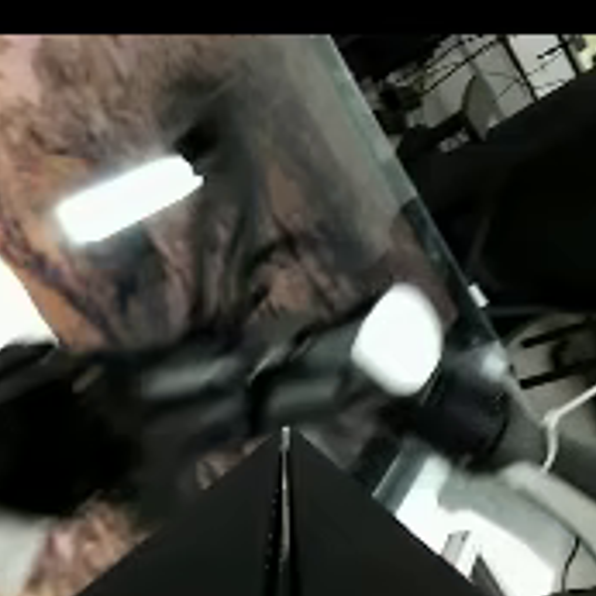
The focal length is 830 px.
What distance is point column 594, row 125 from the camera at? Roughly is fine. About 60in.
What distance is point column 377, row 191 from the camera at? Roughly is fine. About 43in.
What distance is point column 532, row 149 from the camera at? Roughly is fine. About 64in.
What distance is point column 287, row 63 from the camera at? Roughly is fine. About 40in.
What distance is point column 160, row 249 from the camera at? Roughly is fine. About 29in.
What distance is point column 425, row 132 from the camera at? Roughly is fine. About 74in.
